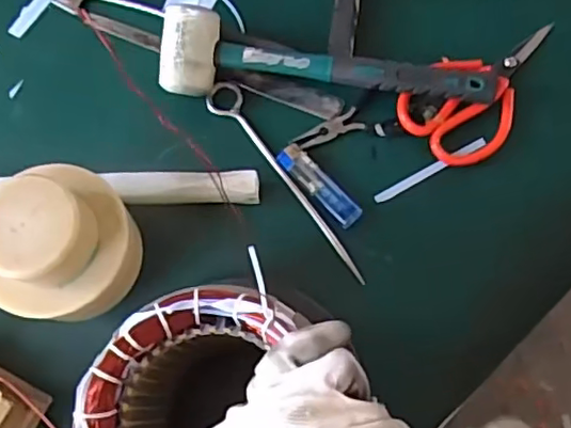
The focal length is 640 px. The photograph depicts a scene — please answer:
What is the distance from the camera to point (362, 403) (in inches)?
13.07

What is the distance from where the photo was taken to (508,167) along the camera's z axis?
543mm

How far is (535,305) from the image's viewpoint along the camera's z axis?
0.529 meters

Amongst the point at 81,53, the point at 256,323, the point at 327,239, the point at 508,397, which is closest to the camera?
the point at 256,323

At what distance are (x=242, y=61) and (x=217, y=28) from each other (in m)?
0.036

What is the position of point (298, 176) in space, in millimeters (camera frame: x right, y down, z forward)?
(11, -32, 548)

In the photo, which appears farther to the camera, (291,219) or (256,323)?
(291,219)

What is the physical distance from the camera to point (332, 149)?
1.836 ft

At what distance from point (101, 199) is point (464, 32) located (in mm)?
372

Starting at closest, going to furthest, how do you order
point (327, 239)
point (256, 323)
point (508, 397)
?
point (256, 323)
point (327, 239)
point (508, 397)

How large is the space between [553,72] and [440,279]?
0.210 meters

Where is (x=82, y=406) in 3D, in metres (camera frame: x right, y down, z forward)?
(-0.110, 0.104, 0.350)

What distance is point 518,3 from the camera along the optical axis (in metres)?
0.589

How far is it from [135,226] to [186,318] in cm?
16.1

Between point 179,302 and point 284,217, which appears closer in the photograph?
point 179,302

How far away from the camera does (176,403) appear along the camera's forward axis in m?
0.496

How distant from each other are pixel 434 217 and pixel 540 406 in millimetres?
816

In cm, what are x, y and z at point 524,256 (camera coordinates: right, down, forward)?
(20.1, 3.6, 53.4)

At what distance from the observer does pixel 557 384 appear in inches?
46.68

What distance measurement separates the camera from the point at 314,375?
1.089 ft

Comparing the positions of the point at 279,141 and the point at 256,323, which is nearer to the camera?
the point at 256,323

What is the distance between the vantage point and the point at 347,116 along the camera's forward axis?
22.33 inches

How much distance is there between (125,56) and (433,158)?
0.289m
